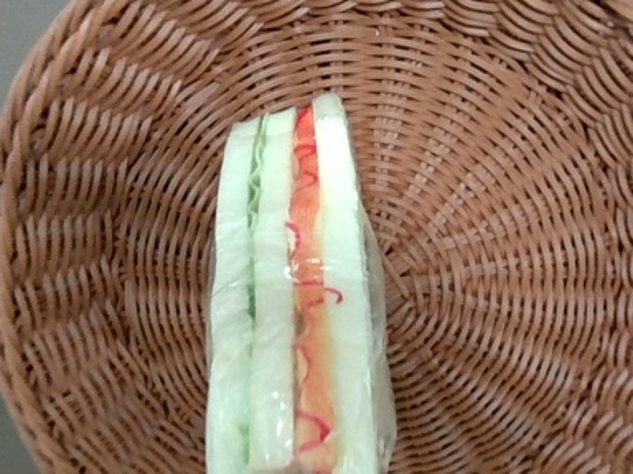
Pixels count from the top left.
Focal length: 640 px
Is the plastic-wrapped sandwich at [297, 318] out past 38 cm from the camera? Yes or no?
No
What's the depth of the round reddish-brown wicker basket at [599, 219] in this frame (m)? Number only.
0.261
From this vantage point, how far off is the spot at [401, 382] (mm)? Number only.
276
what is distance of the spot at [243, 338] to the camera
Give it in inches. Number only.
7.5
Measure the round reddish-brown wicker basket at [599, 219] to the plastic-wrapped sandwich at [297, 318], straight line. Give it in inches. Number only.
5.7
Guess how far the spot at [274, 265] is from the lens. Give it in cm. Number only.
20.4
